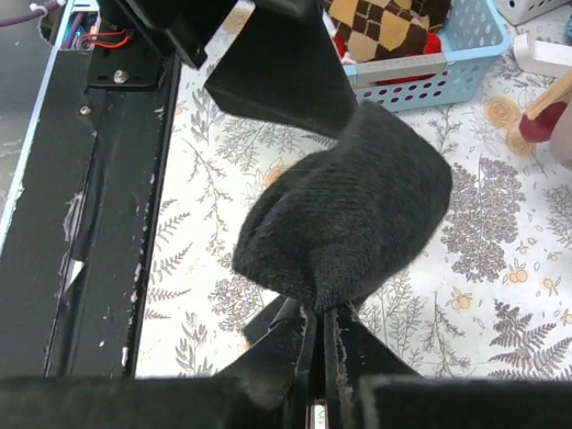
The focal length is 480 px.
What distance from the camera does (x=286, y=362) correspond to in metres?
0.085

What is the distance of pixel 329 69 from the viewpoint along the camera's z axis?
200mm

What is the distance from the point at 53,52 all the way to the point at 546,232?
532 millimetres

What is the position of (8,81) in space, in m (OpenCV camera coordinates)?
(-0.283, -0.135, 0.513)

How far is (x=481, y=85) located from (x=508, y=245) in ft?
0.609

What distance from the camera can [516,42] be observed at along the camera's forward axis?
49.4cm

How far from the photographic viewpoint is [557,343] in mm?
374

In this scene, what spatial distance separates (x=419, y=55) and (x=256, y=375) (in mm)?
383

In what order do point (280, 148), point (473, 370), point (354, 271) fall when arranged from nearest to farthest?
point (354, 271) < point (473, 370) < point (280, 148)

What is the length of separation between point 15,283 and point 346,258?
385 millimetres

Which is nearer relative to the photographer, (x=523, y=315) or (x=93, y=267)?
(x=523, y=315)

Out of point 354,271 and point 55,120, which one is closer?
point 354,271

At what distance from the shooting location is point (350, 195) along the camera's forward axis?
115 millimetres

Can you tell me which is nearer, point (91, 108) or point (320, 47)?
point (320, 47)

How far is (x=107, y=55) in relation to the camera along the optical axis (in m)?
0.517

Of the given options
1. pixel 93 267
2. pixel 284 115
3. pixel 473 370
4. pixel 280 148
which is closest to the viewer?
pixel 284 115

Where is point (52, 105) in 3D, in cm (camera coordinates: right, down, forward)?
(-23.2, -10.8, 49.6)

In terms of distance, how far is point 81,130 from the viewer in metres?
0.481

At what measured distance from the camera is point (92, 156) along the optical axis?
469mm

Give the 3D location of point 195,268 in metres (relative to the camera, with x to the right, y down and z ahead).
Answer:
(-0.077, 0.047, 0.417)

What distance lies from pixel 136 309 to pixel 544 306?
0.348 metres

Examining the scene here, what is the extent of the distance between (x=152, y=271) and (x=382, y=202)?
0.330 meters

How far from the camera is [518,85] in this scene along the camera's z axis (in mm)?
496
